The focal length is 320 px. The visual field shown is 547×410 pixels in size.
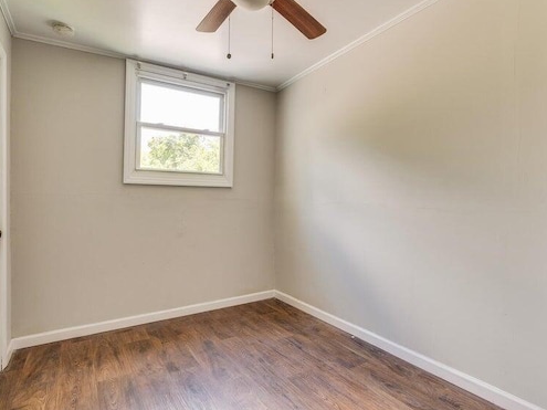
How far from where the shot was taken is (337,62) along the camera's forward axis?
2.92 metres

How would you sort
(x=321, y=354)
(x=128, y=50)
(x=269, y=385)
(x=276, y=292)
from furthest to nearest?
(x=276, y=292)
(x=128, y=50)
(x=321, y=354)
(x=269, y=385)

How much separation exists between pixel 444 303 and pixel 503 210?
0.70 m

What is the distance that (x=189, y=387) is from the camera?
2.09 metres

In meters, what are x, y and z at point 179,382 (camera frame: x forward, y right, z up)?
(2.15, -0.60, -1.15)

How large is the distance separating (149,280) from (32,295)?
88 cm

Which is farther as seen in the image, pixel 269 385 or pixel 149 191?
pixel 149 191

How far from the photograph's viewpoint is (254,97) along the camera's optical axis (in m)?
3.75

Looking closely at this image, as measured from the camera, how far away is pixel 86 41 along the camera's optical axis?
9.05ft

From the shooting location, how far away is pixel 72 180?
286 centimetres

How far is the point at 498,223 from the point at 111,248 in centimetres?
302

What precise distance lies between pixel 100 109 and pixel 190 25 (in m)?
1.13

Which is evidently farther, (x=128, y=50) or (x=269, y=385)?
(x=128, y=50)

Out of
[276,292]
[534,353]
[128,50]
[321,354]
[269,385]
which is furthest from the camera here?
[276,292]

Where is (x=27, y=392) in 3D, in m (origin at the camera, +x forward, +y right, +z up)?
(2.07, -1.49, -1.14)

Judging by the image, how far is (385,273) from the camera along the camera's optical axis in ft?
8.08

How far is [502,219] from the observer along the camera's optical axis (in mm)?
1746

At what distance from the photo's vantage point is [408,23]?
2248 mm

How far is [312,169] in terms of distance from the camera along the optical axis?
10.8 ft

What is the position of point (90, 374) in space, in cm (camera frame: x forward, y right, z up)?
(227, -123, -114)

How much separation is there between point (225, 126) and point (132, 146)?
3.23 ft

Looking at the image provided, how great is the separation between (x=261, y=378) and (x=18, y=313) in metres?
2.01
